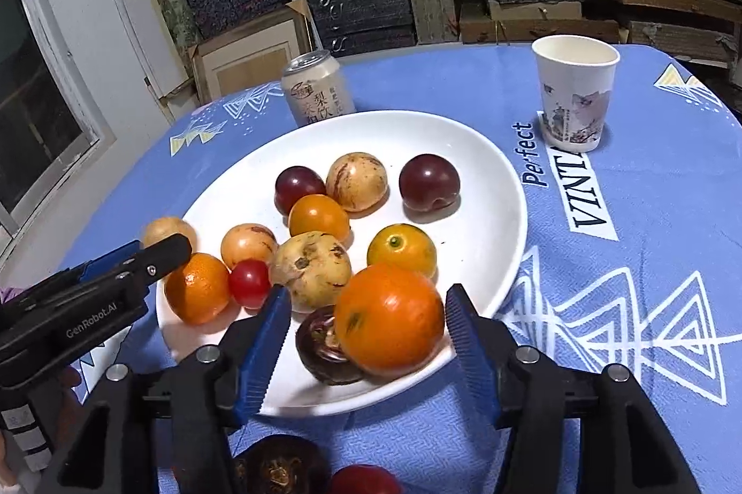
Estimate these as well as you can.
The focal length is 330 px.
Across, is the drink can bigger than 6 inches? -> no
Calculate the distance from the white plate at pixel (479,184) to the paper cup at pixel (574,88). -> 4.2 inches
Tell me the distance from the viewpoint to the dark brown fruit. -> 5.6 inches
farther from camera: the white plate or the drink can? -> the drink can
